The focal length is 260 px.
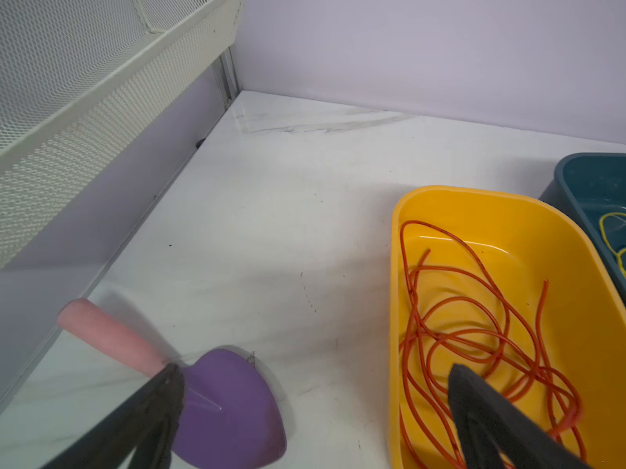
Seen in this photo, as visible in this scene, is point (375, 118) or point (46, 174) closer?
point (46, 174)

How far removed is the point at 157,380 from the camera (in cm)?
8.5

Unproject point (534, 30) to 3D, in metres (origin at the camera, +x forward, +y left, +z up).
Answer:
(0.338, -0.294, 0.253)

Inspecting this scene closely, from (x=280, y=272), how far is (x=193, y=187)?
172 mm

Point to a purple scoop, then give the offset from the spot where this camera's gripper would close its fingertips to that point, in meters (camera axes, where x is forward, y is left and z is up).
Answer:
(230, 405), offset (0.114, 0.065, -0.075)

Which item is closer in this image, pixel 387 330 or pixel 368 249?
pixel 387 330

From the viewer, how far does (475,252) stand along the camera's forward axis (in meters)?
0.279

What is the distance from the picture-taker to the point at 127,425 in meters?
0.070

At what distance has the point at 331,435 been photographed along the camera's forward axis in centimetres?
20.3

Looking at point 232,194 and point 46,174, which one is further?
point 232,194

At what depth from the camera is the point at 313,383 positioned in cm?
22.1

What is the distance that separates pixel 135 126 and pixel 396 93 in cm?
40.4

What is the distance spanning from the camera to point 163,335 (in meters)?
0.248

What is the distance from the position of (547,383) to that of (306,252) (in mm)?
233

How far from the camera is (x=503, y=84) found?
0.394m

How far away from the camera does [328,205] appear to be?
0.327m

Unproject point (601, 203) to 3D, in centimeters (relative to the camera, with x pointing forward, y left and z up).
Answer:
(29.7, -33.5, 3.3)

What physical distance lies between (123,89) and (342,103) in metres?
0.399
